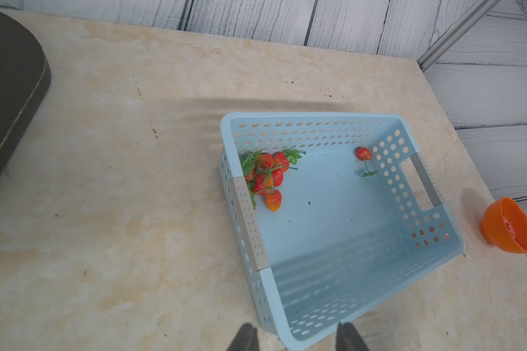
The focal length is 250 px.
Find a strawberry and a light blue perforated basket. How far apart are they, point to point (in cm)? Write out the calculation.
Strawberry: pixel (273, 200), depth: about 30.1 cm
Light blue perforated basket: pixel (350, 242), depth: about 35.3 cm
Difference across the image: about 12.0 cm
Depth difference = 35.3 - 30.1 = 5.2 cm
Distance = sqrt(difference across the image^2 + depth difference^2) = sqrt(12.0^2 + 5.2^2) = 13.1 cm
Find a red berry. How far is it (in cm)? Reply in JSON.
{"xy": [362, 152], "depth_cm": 41.2}
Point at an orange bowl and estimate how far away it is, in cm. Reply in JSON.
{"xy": [507, 229], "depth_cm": 47.0}
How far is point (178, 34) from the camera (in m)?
0.36
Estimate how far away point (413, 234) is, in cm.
38.5
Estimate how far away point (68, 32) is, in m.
0.28
